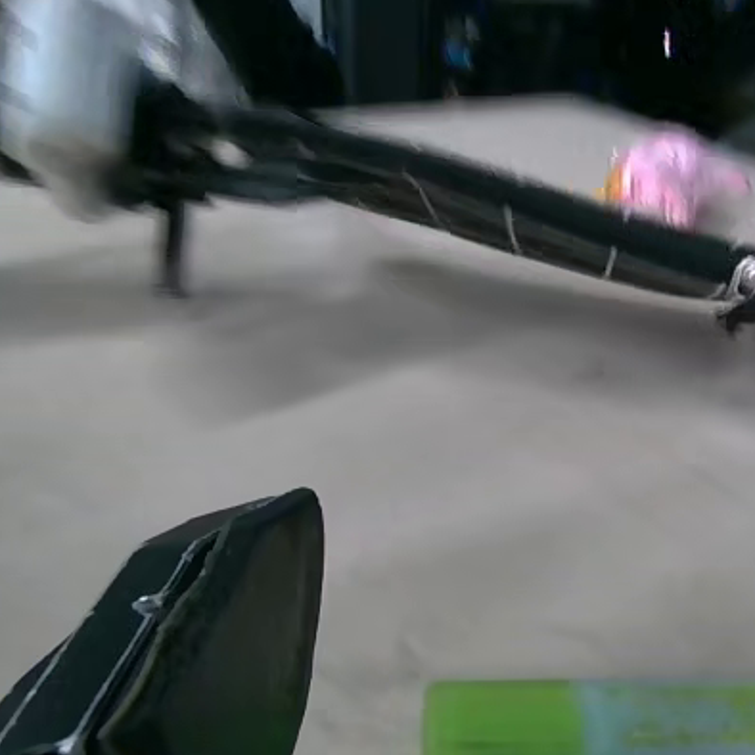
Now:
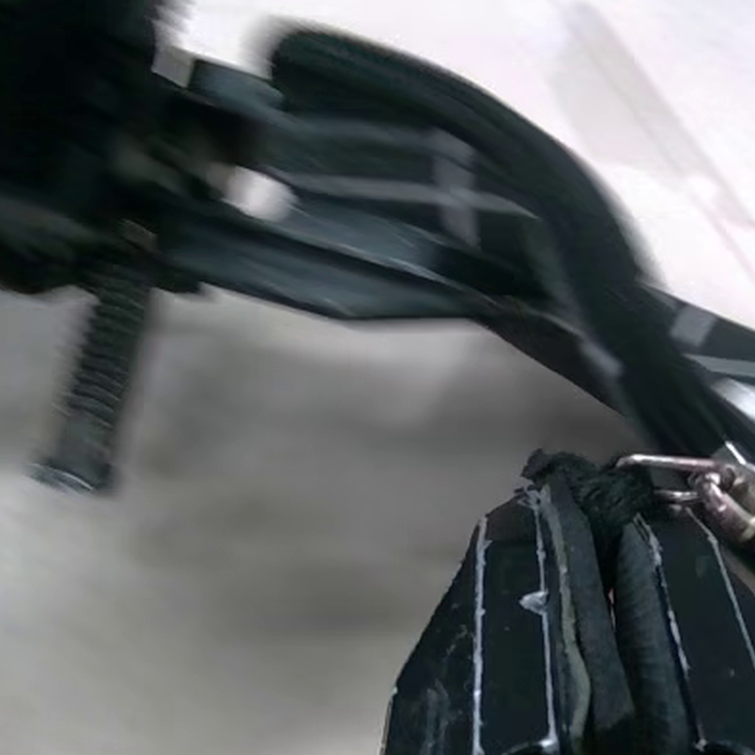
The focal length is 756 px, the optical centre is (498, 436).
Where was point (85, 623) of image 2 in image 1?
out of view
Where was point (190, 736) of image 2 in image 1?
[69, 615]
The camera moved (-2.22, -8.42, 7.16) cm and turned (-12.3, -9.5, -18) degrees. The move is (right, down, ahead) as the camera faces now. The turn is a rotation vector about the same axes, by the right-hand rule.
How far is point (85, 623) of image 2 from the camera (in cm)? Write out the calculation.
Match in image 1: out of view, so can't triangulate
Estimated depth ≈ 14.9 cm
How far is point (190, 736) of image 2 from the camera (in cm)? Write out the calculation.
Match in image 1: (69, 615)
Lens distortion: small
Corrected for the turn = (69, 615) rotated by (12.3, 9.5, 18) degrees = (217, 335)
Parallax in y = 335 − 736 = -401 px
Pixels from centre = 335 − 436 = -101 px
Depth = (focal length × move down − pixels from centre × move ahead) / parallax = (756 × (-8.42) − (-101) × 7.16) / (-401) = (-6365.52 − (-723.16)) / (-401) = -5642.36 / (-401) = 14.1 cm
